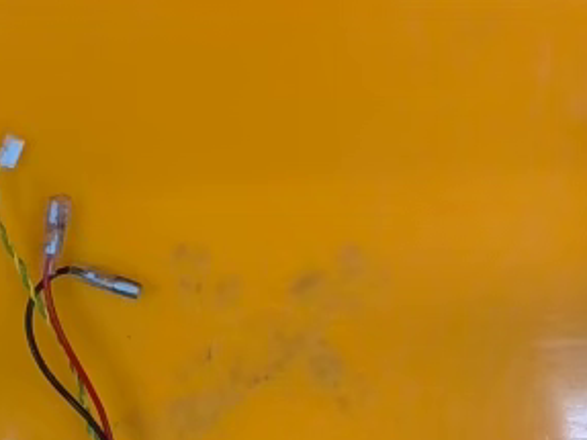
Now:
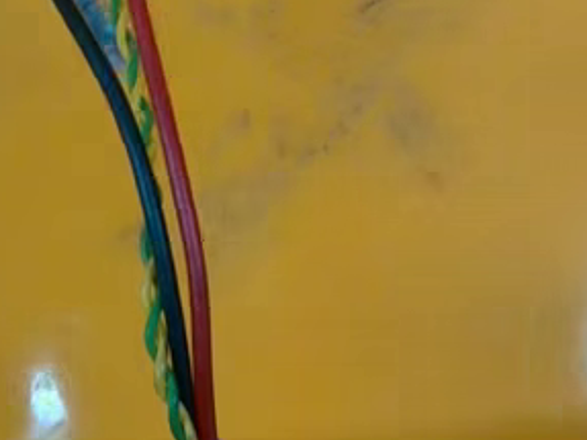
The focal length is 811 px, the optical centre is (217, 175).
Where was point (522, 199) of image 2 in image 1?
[407, 420]
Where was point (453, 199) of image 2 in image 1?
[356, 418]
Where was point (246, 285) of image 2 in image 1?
out of view
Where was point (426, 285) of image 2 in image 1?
out of view
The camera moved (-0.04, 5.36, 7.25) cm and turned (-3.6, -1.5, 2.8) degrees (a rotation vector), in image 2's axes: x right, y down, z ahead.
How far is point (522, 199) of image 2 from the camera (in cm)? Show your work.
In image 1: (407, 420)
Lens distortion: small
Corrected for the turn = (407, 420) rotated by (3.6, 1.5, -2.8) degrees = (437, 357)
Parallax in y = 357 - 199 = 158 px
Pixels from centre = 357 - 175 = 182 px
Depth = (focal length * move down - pixels from centre * move ahead) / parallax = (811 * 5.36 - 182 * 7.25) / 158 = (4346.96 - 1319.5) / 158 = 3027.46 / 158 = 19.2 cm
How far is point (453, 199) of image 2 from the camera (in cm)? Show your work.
In image 1: (356, 418)
Lens distortion: small
Corrected for the turn = (356, 418) rotated by (3.6, 1.5, -2.8) degrees = (386, 357)
Parallax in y = 357 - 199 = 158 px
Pixels from centre = 357 - 175 = 182 px
Depth = (focal length * move down - pixels from centre * move ahead) / parallax = (811 * 5.36 - 182 * 7.25) / 158 = (4346.96 - 1319.5) / 158 = 3027.46 / 158 = 19.2 cm
